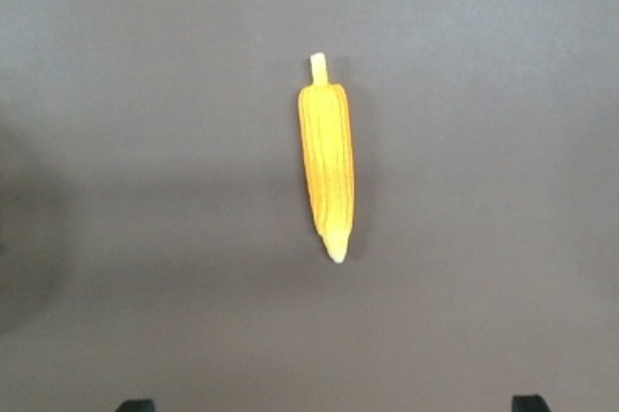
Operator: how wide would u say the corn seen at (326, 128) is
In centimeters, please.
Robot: 4.6 cm
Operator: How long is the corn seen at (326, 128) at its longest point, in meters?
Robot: 0.210 m
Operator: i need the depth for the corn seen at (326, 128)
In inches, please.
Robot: 22.8 in
